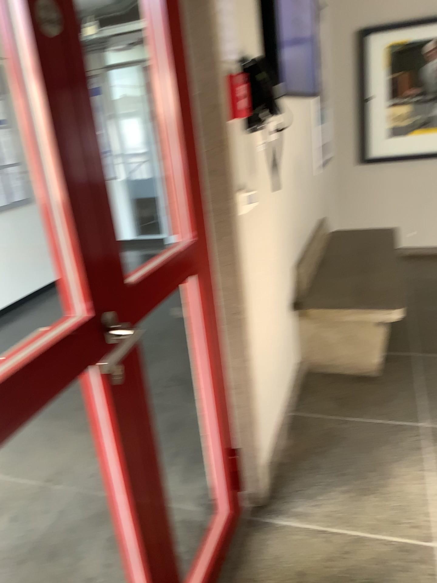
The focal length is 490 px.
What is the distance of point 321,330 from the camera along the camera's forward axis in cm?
268

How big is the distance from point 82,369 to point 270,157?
1680mm

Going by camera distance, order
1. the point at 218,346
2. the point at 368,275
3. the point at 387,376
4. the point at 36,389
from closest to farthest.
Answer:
the point at 36,389
the point at 218,346
the point at 387,376
the point at 368,275

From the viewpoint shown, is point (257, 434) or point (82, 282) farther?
point (257, 434)

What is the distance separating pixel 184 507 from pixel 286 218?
150 cm

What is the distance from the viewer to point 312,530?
5.73 feet

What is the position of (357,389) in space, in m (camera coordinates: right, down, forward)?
(0.74, 0.53, 2.59)

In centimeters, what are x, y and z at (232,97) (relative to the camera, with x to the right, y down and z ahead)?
(4, -66, 168)

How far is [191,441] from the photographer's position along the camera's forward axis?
90.1 inches

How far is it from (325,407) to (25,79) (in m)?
2.10

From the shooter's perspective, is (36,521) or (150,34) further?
(36,521)

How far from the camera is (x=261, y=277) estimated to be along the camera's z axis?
213cm

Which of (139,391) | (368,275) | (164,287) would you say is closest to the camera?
(139,391)

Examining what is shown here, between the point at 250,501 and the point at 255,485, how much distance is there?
6 cm

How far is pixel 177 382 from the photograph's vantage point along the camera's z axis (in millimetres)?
2818

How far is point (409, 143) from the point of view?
4344 millimetres

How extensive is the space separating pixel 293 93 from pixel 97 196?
3.95 metres

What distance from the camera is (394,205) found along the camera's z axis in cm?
454

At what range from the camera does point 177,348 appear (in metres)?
3.27

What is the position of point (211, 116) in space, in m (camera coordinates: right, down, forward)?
(-0.02, -0.51, 1.43)

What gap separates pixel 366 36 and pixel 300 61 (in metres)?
0.58

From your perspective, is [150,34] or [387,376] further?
[387,376]

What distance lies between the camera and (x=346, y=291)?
2688 millimetres
